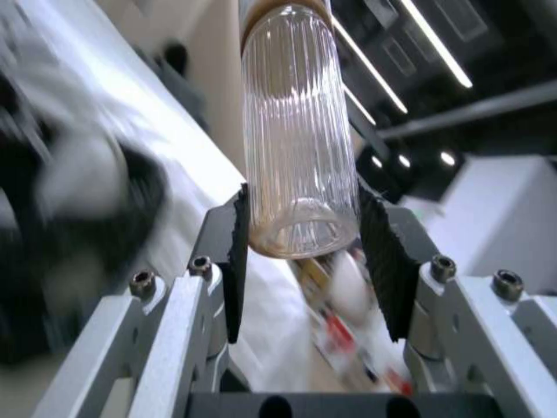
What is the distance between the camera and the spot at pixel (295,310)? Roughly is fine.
Approx. 27 in.
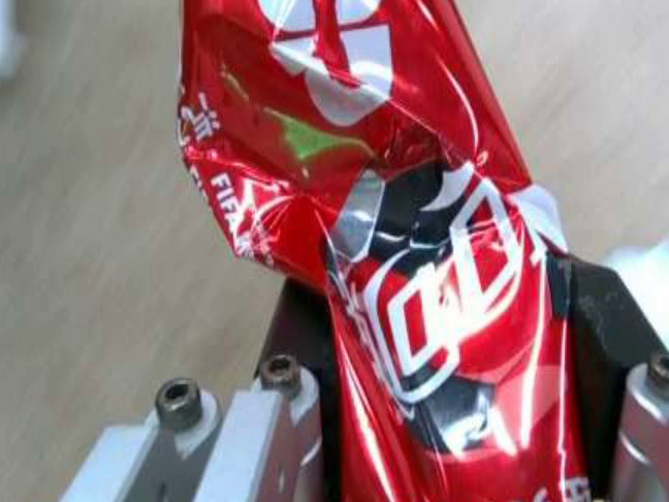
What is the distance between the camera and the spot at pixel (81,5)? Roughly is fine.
Approx. 20 in.
